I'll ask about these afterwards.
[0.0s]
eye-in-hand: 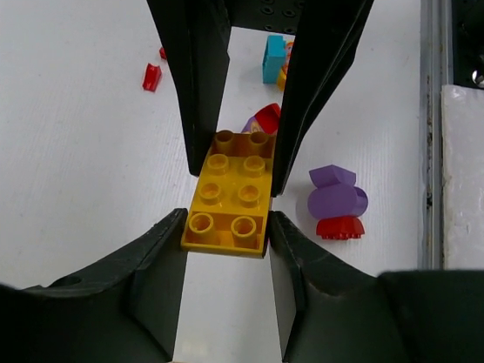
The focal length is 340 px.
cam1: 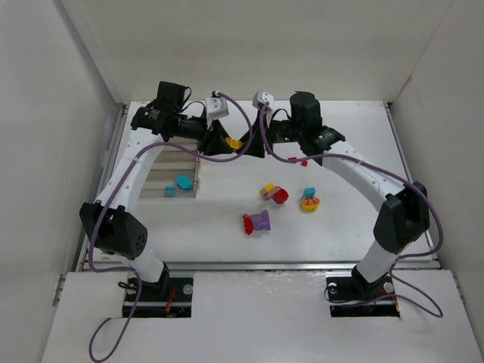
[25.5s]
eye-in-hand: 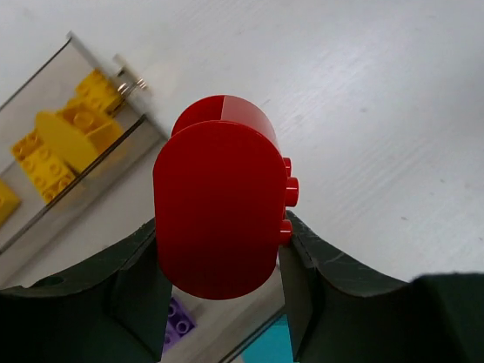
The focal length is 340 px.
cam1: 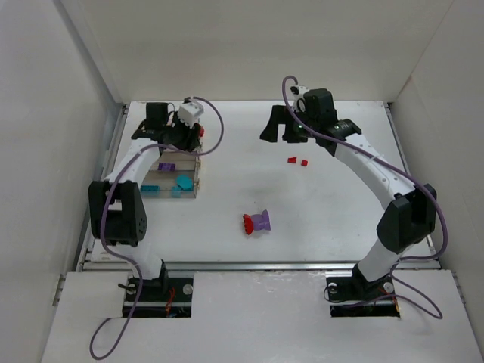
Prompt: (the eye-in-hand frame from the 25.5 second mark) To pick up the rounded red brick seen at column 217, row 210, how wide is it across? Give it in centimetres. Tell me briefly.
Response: 4.3 cm wide.

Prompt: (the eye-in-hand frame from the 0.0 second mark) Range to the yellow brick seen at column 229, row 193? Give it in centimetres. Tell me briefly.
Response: I'd say 14.3 cm.

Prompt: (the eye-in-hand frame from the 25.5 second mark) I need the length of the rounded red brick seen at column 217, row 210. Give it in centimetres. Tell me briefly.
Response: It measures roughly 6.8 cm.

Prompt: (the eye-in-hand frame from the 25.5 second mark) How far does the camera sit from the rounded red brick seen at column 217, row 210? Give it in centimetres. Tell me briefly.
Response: Depth: 9.9 cm.

